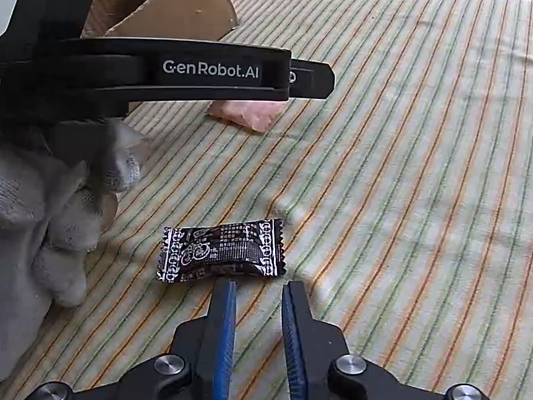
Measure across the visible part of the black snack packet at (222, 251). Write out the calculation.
True span: about 5.2 cm
Opposite edges: (160, 256), (282, 247)
Span in pixels = sqrt((282 - 160)^2 + (256 - 247)^2) = 122 px
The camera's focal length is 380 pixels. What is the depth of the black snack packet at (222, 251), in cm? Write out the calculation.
Distance from the camera = focal length * true span / span in pixels = 380 * 5.2 / 122 = 16.2 cm
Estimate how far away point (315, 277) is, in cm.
14.2
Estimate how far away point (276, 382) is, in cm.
12.1
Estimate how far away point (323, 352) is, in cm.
8.5
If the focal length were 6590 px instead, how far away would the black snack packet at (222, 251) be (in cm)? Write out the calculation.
Distance from the camera = focal length * true span / span in pixels = 6590 * 5.2 / 122 = 280.9 cm
